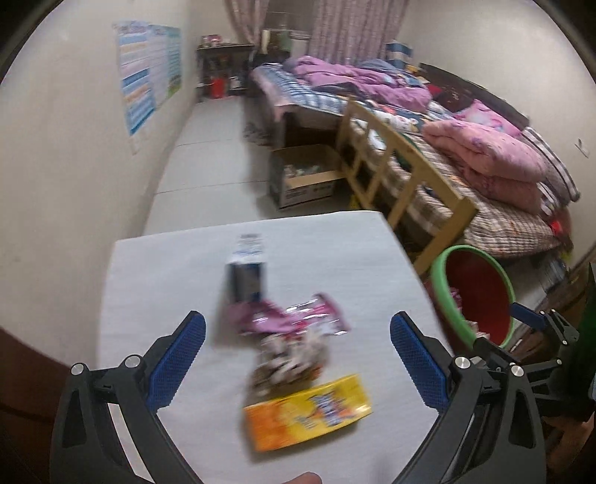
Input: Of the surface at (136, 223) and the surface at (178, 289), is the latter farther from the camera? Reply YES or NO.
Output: NO
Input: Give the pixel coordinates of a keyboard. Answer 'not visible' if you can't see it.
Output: not visible
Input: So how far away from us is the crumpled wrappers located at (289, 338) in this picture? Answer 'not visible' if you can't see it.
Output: 246 mm
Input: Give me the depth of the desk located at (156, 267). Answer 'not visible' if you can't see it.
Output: 324 mm
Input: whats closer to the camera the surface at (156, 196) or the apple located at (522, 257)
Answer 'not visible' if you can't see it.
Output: not visible
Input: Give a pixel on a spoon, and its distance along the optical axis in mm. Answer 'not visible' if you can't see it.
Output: not visible
